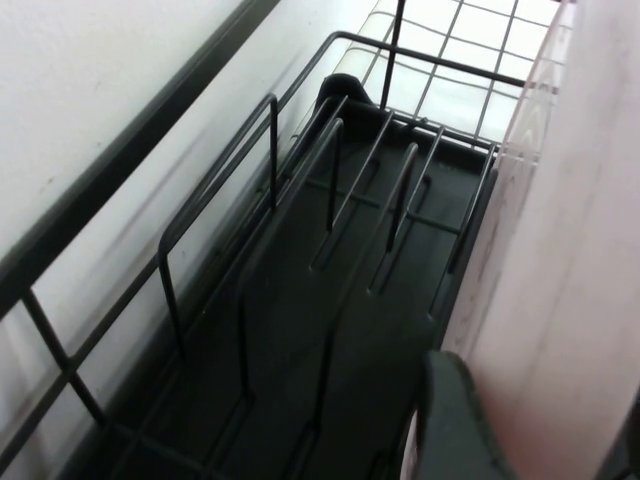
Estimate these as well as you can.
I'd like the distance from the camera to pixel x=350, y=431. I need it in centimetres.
around 23.2 centimetres
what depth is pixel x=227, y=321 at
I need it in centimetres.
around 25.5 centimetres
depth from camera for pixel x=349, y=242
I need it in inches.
around 11.4 inches
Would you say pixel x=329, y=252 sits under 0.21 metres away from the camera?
nope
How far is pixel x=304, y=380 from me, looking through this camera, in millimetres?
around 243 millimetres
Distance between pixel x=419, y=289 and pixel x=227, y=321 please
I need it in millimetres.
around 89 millimetres
